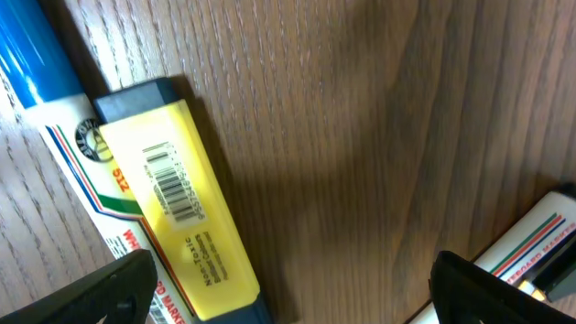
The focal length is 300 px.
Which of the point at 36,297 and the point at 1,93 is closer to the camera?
the point at 1,93

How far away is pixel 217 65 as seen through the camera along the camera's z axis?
3.83 inches

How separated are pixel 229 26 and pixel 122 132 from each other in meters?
0.046

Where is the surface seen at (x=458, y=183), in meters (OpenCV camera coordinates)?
(0.072, 0.009, 0.125)

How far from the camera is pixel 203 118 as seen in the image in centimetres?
10.2

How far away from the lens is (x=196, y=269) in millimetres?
101

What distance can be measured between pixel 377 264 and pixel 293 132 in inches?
2.84

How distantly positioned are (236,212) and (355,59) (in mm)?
71

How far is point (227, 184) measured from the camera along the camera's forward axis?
0.361 feet

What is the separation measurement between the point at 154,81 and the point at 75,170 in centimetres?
3.6

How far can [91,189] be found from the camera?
0.089 m

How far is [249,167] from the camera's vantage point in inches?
4.31

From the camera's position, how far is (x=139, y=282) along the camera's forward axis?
0.089 metres

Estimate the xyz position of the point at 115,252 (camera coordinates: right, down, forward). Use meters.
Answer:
(-0.057, 0.030, 0.098)

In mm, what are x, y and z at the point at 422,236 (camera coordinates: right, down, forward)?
(60, 33, 131)

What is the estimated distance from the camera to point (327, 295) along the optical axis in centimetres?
13.3

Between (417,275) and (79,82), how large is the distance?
0.153m

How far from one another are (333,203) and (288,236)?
0.90 inches

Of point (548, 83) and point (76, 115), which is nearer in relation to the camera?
point (76, 115)

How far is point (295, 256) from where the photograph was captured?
124mm

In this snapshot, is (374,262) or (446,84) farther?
(374,262)
